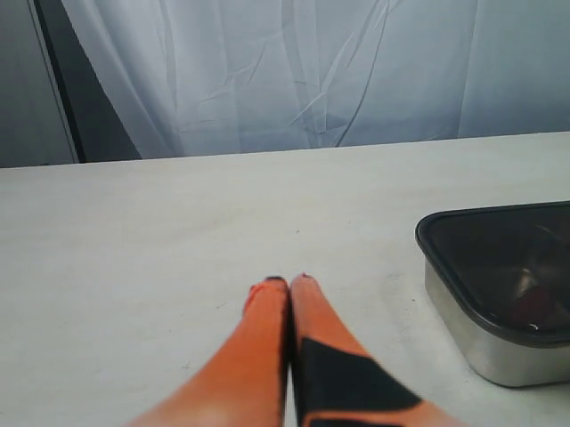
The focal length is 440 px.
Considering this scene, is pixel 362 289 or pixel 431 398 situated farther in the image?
pixel 362 289

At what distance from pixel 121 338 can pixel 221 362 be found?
33.5cm

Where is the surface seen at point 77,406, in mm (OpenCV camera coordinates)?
(-148, 153, 317)

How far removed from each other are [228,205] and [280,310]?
46.9 cm

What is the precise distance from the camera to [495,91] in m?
0.78

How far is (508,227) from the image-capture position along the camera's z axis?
411mm

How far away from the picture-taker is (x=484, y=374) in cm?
31.5

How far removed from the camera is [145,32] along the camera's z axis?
2.274ft

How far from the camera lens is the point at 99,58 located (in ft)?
2.44

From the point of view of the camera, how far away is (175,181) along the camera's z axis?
622 mm

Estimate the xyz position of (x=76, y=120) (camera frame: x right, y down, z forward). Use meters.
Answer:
(-0.459, -0.162, 0.976)

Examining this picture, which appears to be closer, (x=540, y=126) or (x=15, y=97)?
(x=540, y=126)

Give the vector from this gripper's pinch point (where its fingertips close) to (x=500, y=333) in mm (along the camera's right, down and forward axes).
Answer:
(135, 56, 160)

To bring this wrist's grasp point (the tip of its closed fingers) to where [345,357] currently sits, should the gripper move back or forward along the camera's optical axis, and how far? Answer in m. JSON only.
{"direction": "back", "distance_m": 0.042}

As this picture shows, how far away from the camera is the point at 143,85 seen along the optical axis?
2.443 feet

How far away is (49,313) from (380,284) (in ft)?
1.00

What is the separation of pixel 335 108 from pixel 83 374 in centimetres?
57.7

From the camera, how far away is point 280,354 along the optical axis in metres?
0.08

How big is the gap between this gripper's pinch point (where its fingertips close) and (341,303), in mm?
292

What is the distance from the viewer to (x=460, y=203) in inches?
21.55

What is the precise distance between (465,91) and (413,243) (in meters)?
0.42

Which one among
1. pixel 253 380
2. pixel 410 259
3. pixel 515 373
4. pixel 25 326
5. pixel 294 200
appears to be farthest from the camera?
pixel 294 200

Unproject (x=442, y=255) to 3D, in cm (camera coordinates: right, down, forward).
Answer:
(12.7, 5.0, 35.3)

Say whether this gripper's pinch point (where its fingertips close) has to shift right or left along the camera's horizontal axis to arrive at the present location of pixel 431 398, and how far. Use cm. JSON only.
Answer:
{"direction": "right", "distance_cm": 10.3}

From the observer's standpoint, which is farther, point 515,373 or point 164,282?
point 164,282

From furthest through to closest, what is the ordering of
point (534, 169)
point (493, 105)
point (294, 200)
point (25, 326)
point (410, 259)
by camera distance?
point (493, 105)
point (534, 169)
point (294, 200)
point (410, 259)
point (25, 326)

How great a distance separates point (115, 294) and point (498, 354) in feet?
1.08
